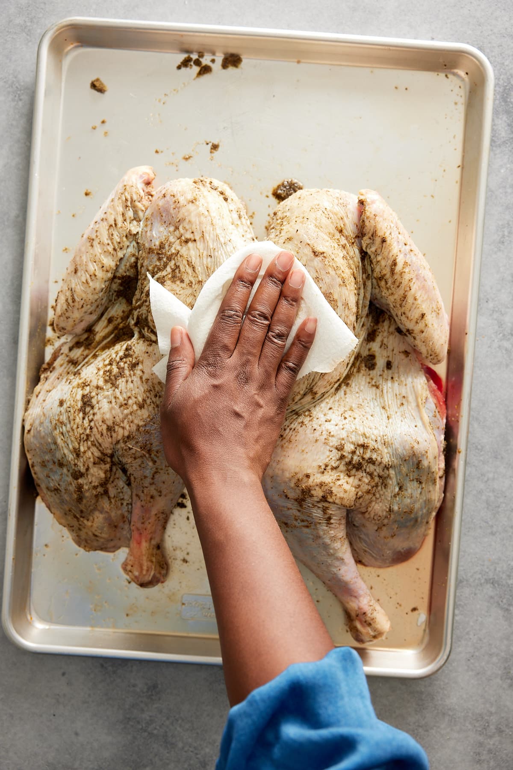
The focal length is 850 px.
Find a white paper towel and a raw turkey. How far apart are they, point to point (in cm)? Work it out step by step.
White paper towel: at (214, 295), depth ~ 55.5 cm
Raw turkey: at (328, 424), depth ~ 59.7 cm
Gap in the image plane ~ 11.6 cm
Depth gap = 59.7 - 55.5 = 4.2 cm
Distance = sqrt(gap in the image plane**2 + depth gap**2) = sqrt(11.6**2 + 4.2**2) = 12.3 cm
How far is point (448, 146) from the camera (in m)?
0.69
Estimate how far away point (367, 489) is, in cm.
59.9
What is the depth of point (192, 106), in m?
0.69
